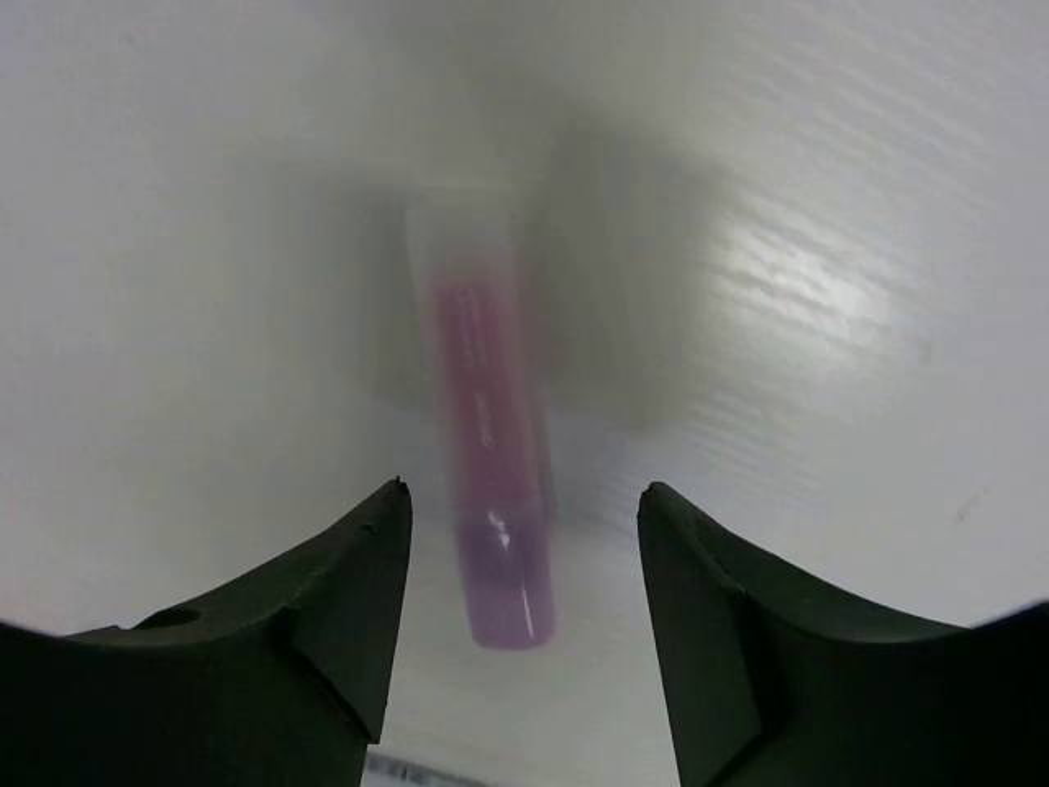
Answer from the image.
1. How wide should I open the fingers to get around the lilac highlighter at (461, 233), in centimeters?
2.4 centimeters
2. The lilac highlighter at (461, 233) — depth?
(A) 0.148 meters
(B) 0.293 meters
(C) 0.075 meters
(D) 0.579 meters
A
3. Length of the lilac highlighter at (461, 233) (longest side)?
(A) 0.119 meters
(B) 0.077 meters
A
